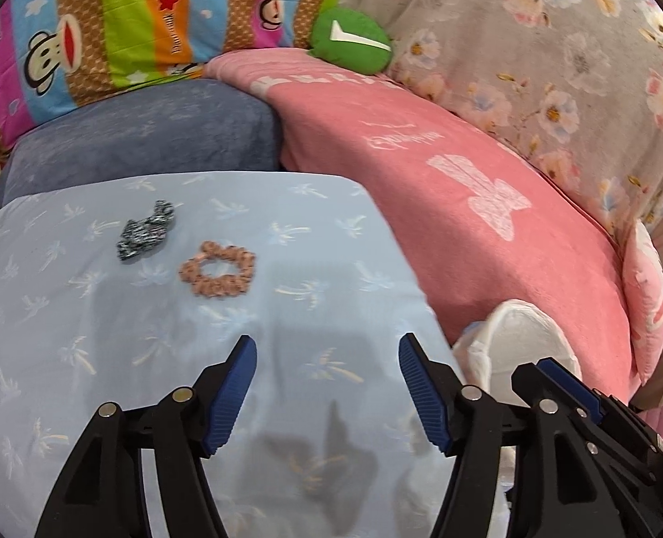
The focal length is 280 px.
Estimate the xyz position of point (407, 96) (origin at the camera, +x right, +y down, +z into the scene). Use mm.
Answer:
(275, -623, 846)

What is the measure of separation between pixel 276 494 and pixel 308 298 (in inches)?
7.62

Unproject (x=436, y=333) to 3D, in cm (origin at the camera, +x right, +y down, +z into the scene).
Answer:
(12.3, 7.5, 30.4)

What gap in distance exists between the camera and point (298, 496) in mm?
166

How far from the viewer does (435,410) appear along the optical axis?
0.077 m

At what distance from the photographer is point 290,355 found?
0.805 feet

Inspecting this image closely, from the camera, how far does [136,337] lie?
0.210 metres

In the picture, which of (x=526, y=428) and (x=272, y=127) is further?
(x=272, y=127)

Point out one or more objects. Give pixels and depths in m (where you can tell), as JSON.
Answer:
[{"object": "grey floral blanket", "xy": [549, 73]}, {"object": "striped monkey-print pillow", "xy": [109, 31]}, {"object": "dark blue cushion", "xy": [150, 137], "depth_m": 0.444}, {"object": "green plush", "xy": [349, 41], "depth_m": 0.845}]

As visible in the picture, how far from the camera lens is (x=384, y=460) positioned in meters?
0.200

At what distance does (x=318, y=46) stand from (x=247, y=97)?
539mm

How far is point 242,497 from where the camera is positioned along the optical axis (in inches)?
6.07

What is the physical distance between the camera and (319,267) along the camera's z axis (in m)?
0.320

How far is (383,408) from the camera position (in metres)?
0.233

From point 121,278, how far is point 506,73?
3.752 ft

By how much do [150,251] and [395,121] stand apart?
59.3 cm

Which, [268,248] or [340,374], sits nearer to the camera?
[340,374]

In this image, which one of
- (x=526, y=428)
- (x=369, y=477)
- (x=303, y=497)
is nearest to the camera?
(x=526, y=428)
